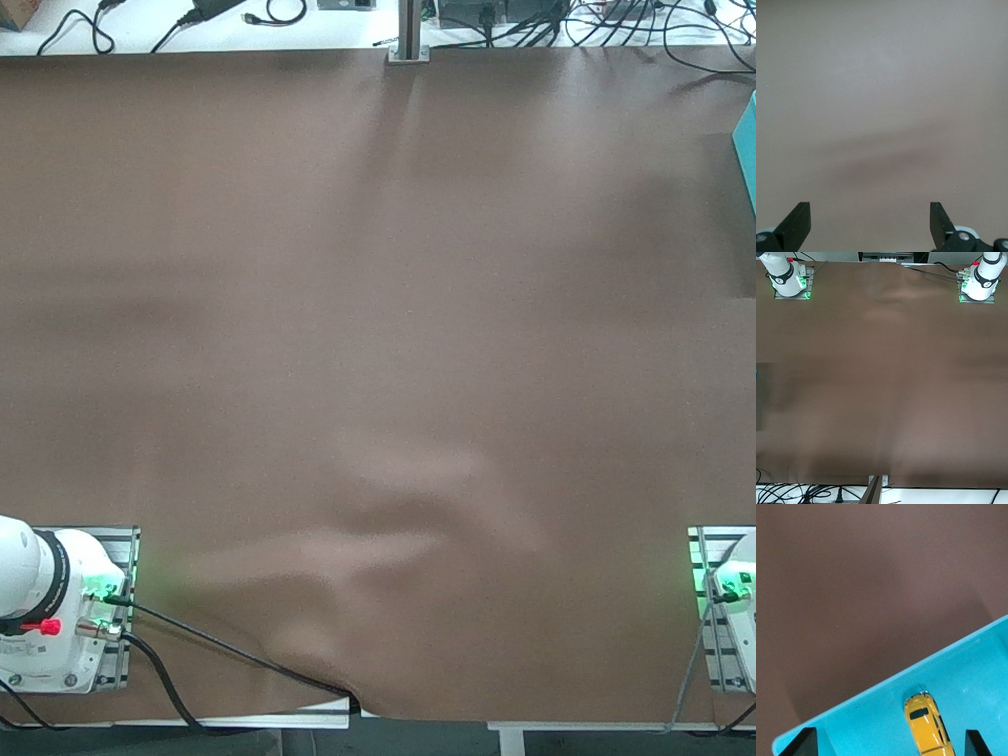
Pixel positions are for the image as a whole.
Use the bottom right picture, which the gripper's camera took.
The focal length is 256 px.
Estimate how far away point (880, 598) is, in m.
0.381
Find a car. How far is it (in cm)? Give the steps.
Position in the image: (930, 733)
Edges: (913, 737), (944, 726)
Size in pixels = sqrt((944 - 913)^2 + (737 - 726)^2) = 33 px
Real size ≈ 4.4 cm
Distance from the camera = focal length * real size / size in pixels = 256 * 4.4 / 33 = 34.1 cm
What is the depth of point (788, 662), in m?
0.405
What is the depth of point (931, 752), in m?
0.332
